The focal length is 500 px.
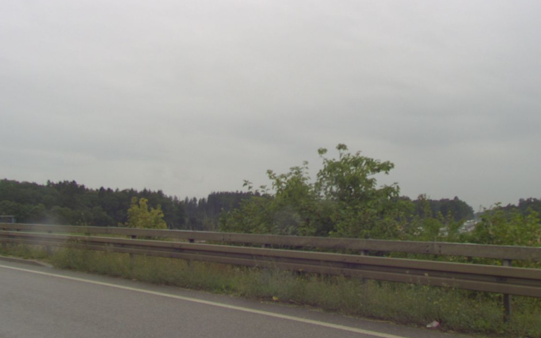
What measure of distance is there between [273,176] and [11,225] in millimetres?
10007

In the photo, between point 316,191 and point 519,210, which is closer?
point 519,210

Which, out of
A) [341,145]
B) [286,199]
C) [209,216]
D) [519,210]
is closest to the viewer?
[519,210]

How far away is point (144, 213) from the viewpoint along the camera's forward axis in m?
20.3

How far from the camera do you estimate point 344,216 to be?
444 inches

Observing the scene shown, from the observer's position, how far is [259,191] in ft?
41.5

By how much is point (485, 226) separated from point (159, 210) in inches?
548

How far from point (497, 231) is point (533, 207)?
0.78 meters

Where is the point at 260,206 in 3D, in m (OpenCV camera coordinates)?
(-0.25, 0.92, 12.63)

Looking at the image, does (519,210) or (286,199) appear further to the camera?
(286,199)

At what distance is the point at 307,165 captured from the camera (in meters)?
12.8

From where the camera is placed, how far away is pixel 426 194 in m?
9.65

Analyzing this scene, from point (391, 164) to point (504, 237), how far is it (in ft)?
14.1

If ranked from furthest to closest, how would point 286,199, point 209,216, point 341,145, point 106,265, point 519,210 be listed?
point 209,216
point 286,199
point 341,145
point 106,265
point 519,210

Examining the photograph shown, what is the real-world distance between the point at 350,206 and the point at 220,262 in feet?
14.7

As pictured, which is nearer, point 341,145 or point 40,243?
point 341,145

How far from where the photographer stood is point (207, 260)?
8.96 m

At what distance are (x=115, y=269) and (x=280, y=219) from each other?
4.35 meters

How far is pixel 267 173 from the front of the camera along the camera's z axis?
1326 cm

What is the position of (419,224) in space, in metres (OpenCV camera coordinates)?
(3.24, 1.17, 10.77)

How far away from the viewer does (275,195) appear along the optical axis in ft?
46.6

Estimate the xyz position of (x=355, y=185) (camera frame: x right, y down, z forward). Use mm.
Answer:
(2018, 376, 11940)

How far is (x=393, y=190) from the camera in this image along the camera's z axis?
12.6 metres
